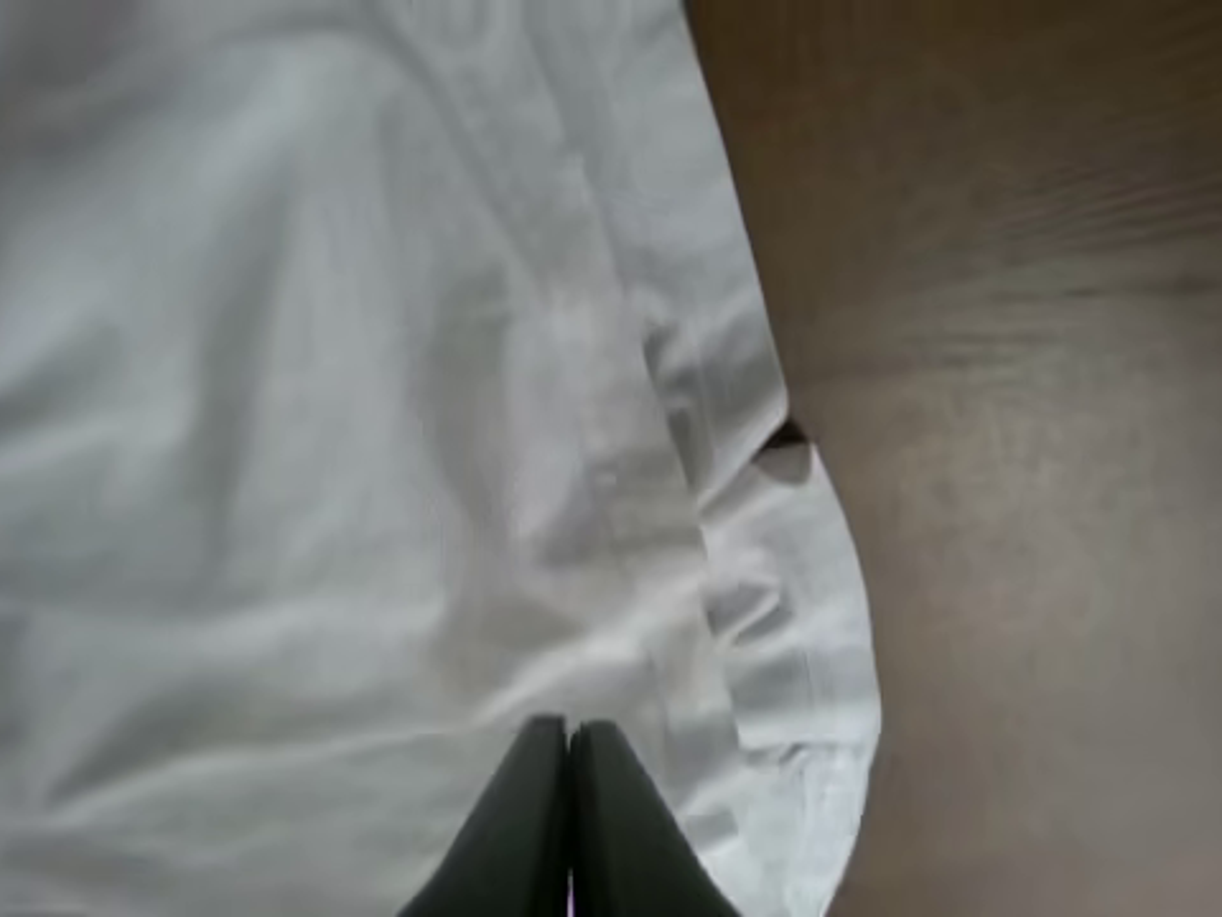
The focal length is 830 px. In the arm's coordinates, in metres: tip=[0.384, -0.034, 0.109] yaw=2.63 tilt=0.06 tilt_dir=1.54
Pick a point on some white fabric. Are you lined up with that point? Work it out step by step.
White fabric: at (273, 393)
Where the gripper would land: (558, 376)
Gap right in the image ≈ -0.069 m
Gap up in the image ≈ -0.003 m
Image right, in the arm's axes = (cos(yaw), sin(yaw)) = (cos(2.63), sin(2.63)) = (-0.872, 0.490)
Image up, in the arm's axes = (-sin(yaw), cos(yaw)) = (-0.490, -0.872)
Move = gap right × image right + gap up × image up = -0.069 × (-0.872, 0.490) + (-0.003) × (-0.490, -0.872) = (0.062, -0.031) m
New position = tip + move = (0.384, -0.034) + (0.062, -0.031) = (0.446, -0.065) m
Length of the move = √(0.062² + (-0.031)²) = 0.069 m
Lined up (within 0.02 m)? 0.069 ≥ 0.02, so no
